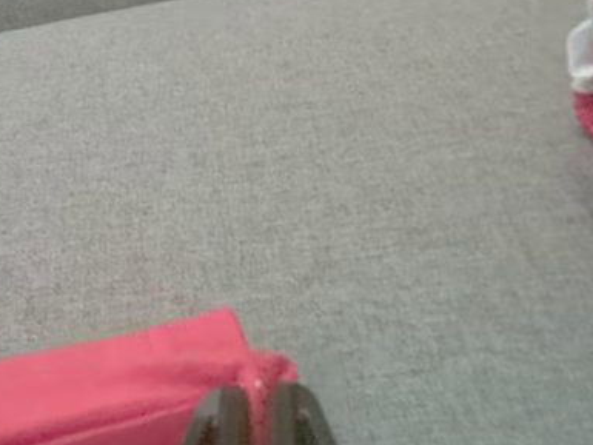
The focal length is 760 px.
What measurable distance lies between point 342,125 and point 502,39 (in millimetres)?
64

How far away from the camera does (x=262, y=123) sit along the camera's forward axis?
225 millimetres

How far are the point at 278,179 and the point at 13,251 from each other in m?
0.072

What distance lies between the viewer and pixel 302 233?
0.189 m

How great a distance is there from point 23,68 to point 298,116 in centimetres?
10.8

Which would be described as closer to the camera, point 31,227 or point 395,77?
point 31,227

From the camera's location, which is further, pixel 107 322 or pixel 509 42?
pixel 509 42

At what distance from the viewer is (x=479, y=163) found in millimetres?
205

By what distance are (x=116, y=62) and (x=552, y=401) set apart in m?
0.183

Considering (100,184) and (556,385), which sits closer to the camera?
(556,385)

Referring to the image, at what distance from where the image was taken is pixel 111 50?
0.273 meters

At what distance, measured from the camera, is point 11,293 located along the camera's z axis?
7.16 inches

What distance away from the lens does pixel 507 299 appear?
171 mm

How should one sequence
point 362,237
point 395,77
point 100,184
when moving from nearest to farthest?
point 362,237 < point 100,184 < point 395,77

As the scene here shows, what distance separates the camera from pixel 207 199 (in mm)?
202

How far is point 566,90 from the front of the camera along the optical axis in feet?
0.741

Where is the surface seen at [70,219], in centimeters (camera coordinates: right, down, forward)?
(-6.0, -0.1, 20.1)

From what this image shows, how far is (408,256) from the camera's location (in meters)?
0.182

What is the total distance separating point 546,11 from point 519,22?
0.012 metres

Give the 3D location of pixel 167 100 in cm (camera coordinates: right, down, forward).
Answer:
(-4.0, -3.7, 24.0)

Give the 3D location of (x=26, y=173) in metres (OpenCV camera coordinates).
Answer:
(-0.078, -0.014, 0.218)

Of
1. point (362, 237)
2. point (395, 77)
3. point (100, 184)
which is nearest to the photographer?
point (362, 237)

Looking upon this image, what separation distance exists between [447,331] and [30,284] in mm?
100
